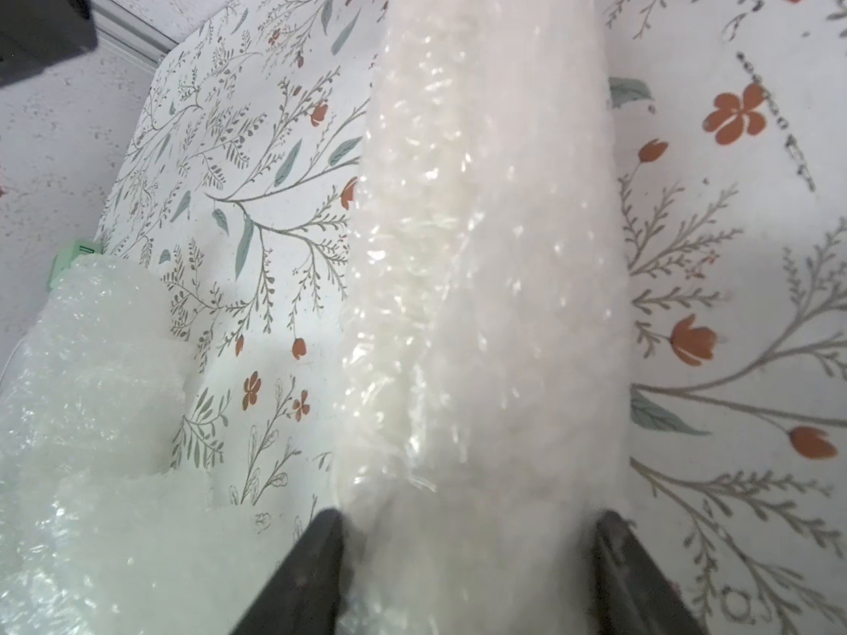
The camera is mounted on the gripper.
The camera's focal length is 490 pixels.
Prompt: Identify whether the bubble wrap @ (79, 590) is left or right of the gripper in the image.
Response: Left

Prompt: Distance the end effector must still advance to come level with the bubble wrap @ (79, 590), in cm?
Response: About 2.3 cm

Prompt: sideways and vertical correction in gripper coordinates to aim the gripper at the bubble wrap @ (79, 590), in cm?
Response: Left: 11.2 cm, down: 5.4 cm

